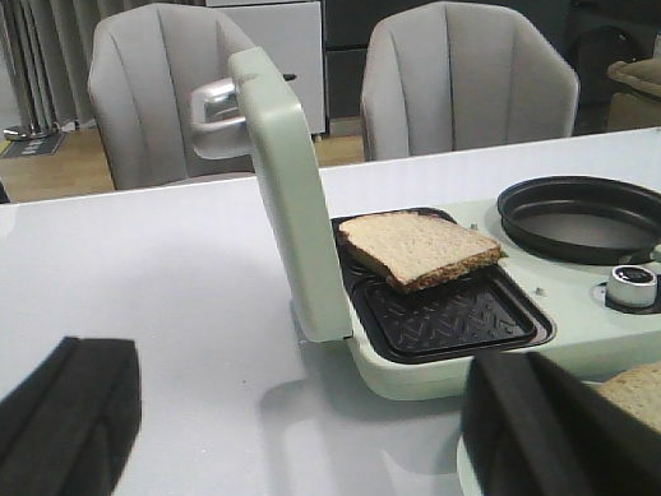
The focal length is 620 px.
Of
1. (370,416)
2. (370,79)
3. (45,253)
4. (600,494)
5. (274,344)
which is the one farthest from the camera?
(370,79)

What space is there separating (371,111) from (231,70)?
0.84 m

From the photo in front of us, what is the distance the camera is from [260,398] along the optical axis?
496mm

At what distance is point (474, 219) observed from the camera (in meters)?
0.63

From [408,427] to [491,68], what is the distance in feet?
3.73

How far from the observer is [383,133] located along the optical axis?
1346 mm

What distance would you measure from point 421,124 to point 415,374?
107.8cm

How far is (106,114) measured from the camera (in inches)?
59.75

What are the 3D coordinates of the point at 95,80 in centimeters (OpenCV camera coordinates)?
(-57.2, -40.6, 150.1)

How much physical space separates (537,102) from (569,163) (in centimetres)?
51.3

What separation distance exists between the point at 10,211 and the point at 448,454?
2.261ft

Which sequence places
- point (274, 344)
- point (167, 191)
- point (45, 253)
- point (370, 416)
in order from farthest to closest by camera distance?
point (167, 191)
point (45, 253)
point (274, 344)
point (370, 416)

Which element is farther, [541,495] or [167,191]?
[167,191]

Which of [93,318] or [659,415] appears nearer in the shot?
[659,415]

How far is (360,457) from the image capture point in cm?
43.9

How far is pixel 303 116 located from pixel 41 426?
0.922 feet

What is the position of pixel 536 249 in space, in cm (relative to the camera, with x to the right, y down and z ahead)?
(18.1, 0.1, 56.1)

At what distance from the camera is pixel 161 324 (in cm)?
59.4

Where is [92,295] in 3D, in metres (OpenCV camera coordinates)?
(-0.248, 0.049, 0.646)

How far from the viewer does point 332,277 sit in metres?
0.38

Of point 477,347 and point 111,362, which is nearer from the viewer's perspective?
point 111,362

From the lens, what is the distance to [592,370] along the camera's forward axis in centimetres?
46.7

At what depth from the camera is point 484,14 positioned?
1415 mm
